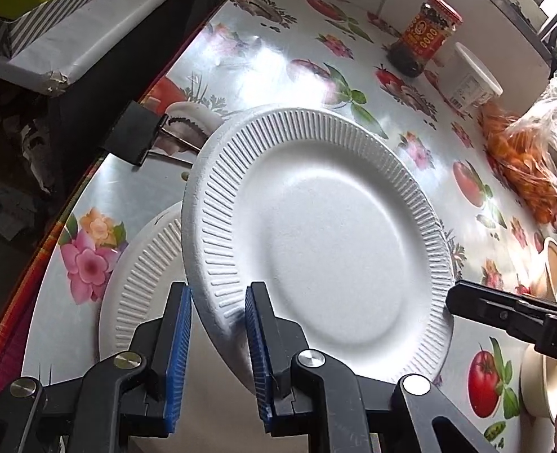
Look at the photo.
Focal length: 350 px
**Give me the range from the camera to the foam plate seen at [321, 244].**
172 millimetres.

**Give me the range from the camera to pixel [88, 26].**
248 millimetres.

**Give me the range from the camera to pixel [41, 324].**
118 millimetres.

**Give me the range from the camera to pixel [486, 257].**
358 millimetres.

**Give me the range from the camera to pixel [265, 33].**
354 millimetres.

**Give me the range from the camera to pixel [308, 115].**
184 millimetres.

